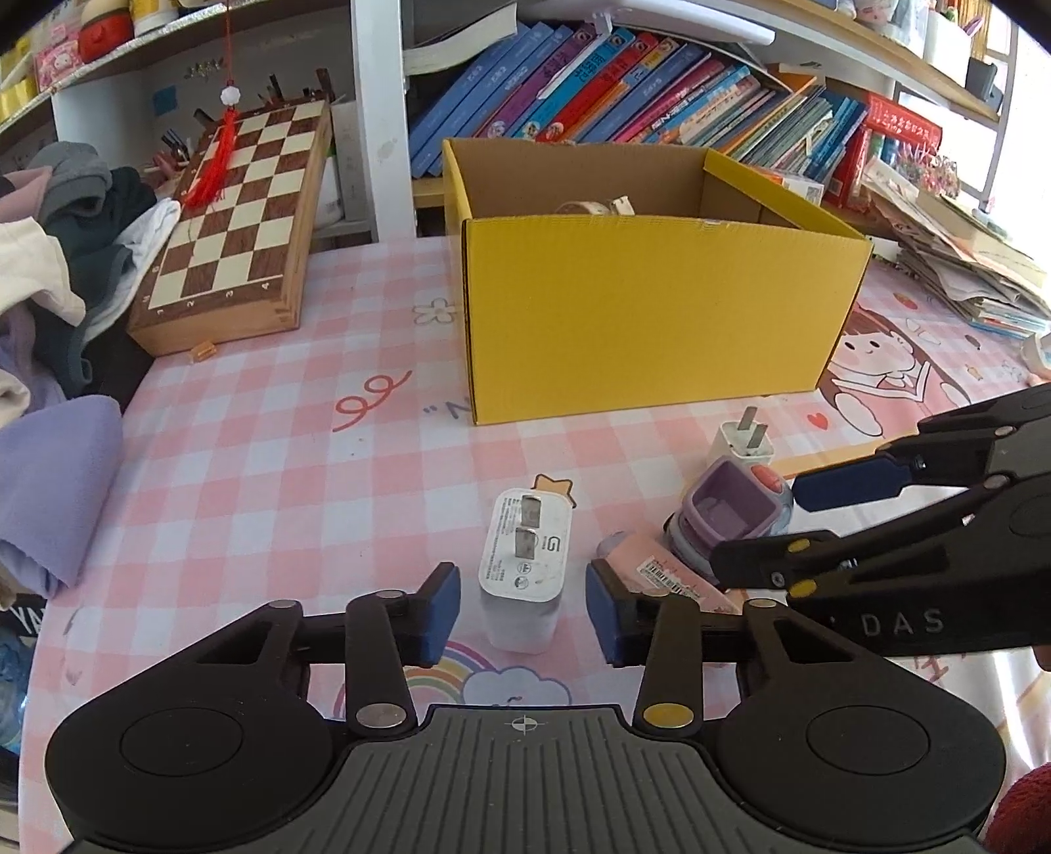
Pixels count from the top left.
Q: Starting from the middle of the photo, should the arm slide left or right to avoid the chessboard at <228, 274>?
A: Right
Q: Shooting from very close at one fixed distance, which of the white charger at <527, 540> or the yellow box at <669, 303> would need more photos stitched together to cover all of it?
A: The yellow box
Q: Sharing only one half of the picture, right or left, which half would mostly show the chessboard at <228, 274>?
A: Left
